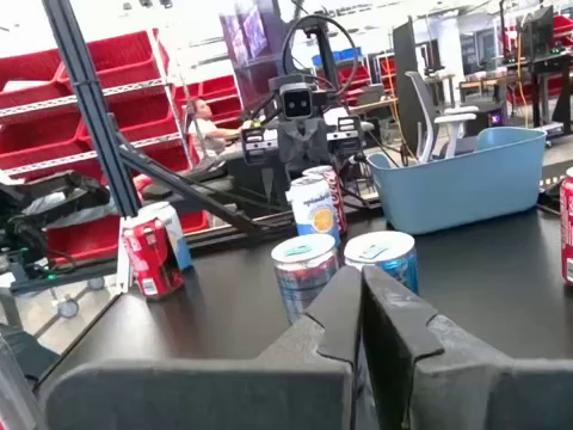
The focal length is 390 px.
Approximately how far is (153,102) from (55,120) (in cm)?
63.8

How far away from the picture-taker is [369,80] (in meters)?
4.955

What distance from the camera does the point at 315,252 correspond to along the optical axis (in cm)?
29.3

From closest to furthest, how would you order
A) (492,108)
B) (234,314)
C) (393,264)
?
(393,264) → (234,314) → (492,108)

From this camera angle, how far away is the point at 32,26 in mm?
3322

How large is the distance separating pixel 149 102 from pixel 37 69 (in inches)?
29.03

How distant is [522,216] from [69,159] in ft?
8.733

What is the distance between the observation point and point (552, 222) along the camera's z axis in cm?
55.6

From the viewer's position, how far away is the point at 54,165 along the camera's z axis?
261.5 centimetres

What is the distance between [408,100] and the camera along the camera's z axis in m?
3.082

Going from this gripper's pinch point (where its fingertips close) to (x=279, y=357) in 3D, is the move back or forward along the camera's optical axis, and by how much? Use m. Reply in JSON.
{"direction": "back", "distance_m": 0.048}

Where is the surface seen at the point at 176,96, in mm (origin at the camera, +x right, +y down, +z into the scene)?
(-753, -820, 2757)

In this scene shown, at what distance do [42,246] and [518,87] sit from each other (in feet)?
16.369

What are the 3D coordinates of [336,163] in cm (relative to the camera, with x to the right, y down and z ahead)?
(7.8, -8.0, 59.7)

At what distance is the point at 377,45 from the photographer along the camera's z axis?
4.804m

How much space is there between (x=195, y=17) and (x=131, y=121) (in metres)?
2.126

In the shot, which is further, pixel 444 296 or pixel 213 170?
pixel 213 170

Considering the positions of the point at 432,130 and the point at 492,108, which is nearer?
the point at 432,130

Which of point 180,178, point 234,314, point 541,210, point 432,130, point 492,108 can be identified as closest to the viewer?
point 234,314

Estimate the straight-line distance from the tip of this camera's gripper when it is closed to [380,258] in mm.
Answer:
156

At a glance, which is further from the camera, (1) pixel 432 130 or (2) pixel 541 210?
(1) pixel 432 130

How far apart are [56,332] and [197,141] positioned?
2.371 m

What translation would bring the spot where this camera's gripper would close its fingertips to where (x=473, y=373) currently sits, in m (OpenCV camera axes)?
(0.000, -0.001, -0.066)

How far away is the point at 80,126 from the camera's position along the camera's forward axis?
2.562m

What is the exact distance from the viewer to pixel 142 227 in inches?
23.68

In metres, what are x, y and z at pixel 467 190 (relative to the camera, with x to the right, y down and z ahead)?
(0.283, -0.038, 0.583)

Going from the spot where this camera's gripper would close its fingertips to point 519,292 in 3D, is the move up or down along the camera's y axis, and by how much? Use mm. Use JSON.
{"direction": "down", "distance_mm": 67}
